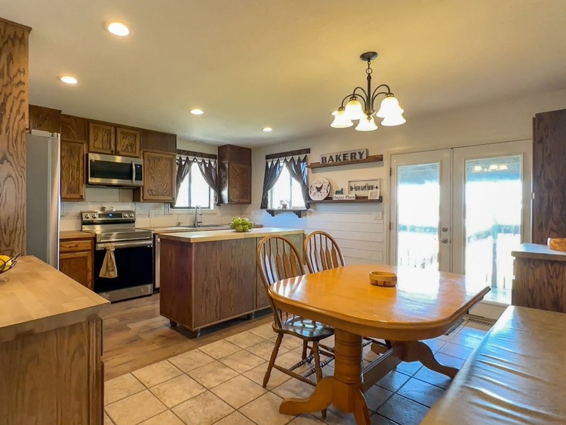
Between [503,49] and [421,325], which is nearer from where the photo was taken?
[421,325]

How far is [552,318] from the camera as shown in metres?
2.22

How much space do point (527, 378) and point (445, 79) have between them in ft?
7.76

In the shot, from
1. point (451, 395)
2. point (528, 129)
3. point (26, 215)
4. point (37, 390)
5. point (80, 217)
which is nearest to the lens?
point (37, 390)

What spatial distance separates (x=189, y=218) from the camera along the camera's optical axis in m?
5.39

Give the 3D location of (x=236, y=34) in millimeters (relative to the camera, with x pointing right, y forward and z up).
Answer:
(-313, 2032, 1155)

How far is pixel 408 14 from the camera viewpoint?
1898 millimetres

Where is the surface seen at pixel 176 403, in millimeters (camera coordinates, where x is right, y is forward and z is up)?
(-662, 1894, -1174)

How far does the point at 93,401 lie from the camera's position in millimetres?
948

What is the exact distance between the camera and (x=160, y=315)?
10.9 feet

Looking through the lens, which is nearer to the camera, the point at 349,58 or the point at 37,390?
the point at 37,390

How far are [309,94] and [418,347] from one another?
2.38 m

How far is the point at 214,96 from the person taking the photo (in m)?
3.17

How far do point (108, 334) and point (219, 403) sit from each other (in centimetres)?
156

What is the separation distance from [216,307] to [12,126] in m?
2.15

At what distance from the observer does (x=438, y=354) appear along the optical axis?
2.75 metres

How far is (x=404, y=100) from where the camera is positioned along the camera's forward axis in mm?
3394

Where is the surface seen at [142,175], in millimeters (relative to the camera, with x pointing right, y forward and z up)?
(-2045, 4410, 538)

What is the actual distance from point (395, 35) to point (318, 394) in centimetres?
223

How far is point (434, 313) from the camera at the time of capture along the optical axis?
4.78 ft

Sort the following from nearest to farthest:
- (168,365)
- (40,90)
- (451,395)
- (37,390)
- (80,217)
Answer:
(37,390), (451,395), (168,365), (40,90), (80,217)

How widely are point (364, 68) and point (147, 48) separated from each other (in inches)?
65.2

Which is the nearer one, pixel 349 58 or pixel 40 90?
pixel 349 58
